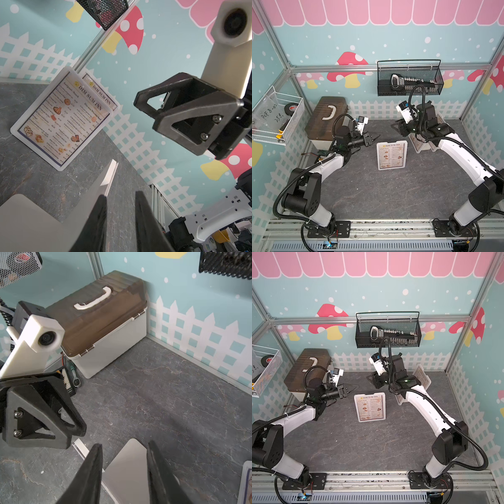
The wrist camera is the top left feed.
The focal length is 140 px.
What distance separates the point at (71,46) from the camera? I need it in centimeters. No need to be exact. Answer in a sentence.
Seen from the camera, the point at (71,46) lies at a depth of 61 centimeters.

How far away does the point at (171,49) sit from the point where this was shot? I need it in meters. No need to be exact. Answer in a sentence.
The point at (171,49) lies at roughly 0.66 meters from the camera.

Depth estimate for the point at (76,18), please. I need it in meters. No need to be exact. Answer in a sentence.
From where the picture was taken, the point at (76,18) is about 0.51 meters away.

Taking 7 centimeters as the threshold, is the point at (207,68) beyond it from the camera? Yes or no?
Yes.

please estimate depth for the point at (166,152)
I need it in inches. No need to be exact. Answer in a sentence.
The point at (166,152) is at a depth of 30 inches.

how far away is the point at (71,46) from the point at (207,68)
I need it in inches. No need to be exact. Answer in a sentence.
The straight-line distance between the point at (207,68) and the point at (71,46) is 24 inches.

